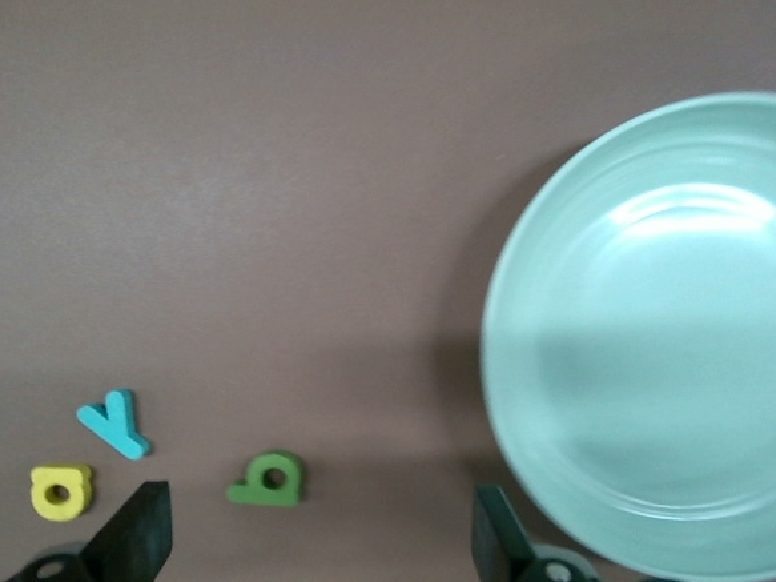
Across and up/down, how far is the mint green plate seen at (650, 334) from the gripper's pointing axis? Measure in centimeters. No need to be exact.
14 cm to the right and 4 cm up.

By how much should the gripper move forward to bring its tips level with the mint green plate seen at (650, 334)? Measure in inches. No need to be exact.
Around 3 in.

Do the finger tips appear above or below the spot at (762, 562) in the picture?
Above.

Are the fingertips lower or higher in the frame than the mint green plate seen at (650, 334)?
Lower.

